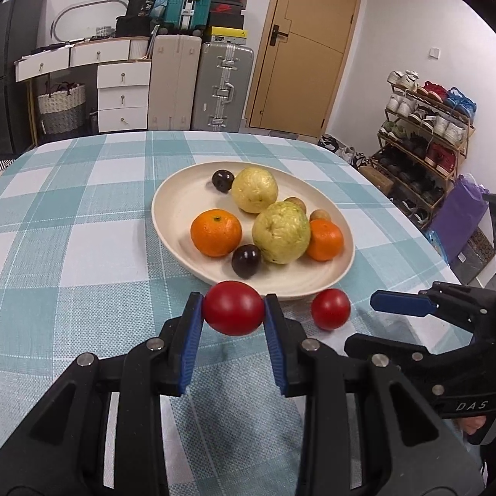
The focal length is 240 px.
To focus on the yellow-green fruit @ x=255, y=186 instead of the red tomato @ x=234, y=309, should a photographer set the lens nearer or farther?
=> farther
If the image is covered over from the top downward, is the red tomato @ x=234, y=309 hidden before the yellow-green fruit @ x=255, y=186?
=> no
